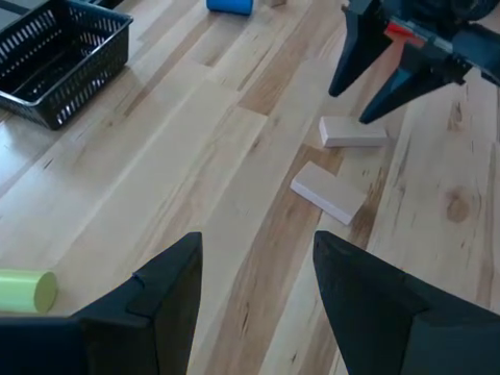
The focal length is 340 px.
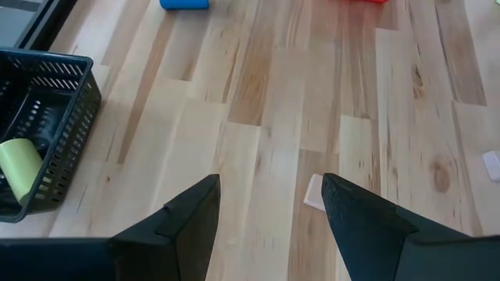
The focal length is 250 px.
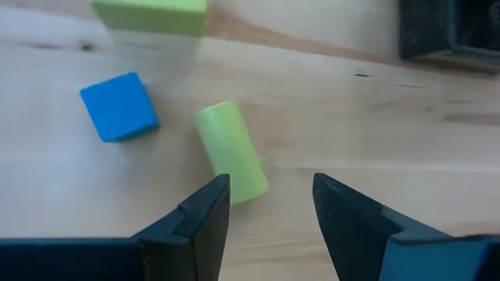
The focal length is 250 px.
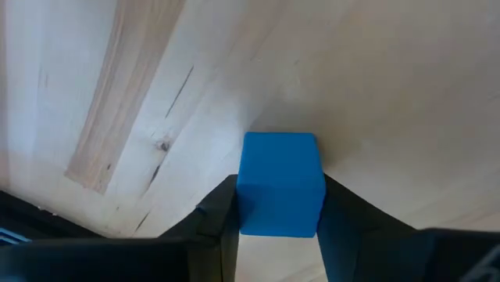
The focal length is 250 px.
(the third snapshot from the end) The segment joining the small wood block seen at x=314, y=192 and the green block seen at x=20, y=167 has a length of 0.281 meters.
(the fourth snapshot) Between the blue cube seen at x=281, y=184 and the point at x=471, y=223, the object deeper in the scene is the point at x=471, y=223.
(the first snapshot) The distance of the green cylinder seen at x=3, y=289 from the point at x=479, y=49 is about 0.365 meters.
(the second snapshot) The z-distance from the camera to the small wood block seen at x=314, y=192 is 0.259 meters.
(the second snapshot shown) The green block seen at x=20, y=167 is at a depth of 0.231 meters.
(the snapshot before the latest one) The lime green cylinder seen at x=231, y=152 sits 0.152 meters from the camera.
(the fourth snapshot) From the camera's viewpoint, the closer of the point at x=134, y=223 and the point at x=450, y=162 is the point at x=450, y=162.
